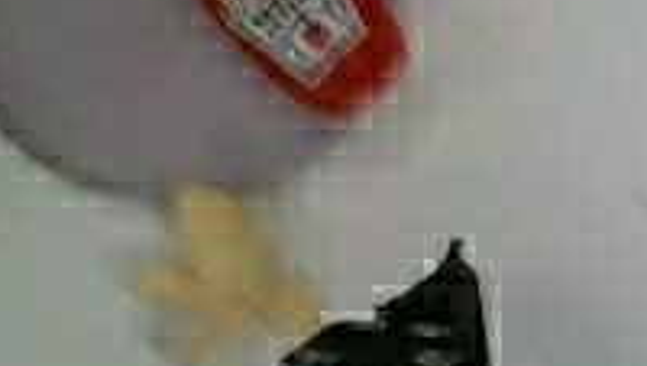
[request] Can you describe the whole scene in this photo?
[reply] A blurry view looks down on a pale surface with a round, greyish plate-like shape at the upper left and part of a red bottle with a light label over it. Below are a blurred yellowish object and a black, pointed piece at the bottom edge that may be part of the gripper.
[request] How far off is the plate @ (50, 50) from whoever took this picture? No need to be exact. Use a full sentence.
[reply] The plate @ (50, 50) appears at a camera distance of 56 centimetres.
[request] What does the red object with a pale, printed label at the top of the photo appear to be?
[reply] It appears to be a ketchup bottle.
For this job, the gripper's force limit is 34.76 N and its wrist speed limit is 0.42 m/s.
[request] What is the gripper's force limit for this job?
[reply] 34.76 N
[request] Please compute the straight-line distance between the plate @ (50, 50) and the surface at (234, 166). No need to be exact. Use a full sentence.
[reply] Taking depth into account, the plate @ (50, 50) and the surface at (234, 166) are 12 centimetres apart.
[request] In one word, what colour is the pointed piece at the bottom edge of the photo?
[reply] Black
